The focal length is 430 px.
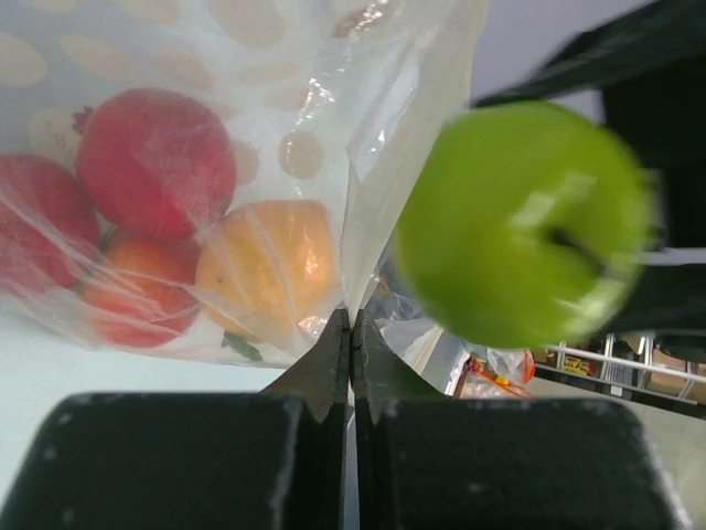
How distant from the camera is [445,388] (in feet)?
3.350

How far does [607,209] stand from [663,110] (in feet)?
0.299

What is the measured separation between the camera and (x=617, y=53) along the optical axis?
0.465ft

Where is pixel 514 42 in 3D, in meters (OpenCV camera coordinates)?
(0.231, -0.324, 0.643)

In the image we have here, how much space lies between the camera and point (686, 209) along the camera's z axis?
19.6 centimetres

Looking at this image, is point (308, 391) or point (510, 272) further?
point (510, 272)

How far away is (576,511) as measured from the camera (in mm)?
31

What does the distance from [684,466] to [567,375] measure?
1.127 meters

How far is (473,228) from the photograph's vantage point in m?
0.127

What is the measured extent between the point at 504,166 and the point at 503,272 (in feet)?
0.100

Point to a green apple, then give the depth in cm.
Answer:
(519, 221), 12.3 cm

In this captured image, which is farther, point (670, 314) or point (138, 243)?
point (138, 243)

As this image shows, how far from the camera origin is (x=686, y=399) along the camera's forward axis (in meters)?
3.776

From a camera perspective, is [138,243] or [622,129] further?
[138,243]

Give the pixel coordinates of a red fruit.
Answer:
(154, 160)

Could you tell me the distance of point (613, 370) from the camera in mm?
4074

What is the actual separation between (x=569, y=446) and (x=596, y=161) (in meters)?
0.114

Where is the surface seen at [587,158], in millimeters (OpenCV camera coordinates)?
(66, -30, 124)

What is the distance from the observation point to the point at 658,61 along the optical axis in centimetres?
14.3
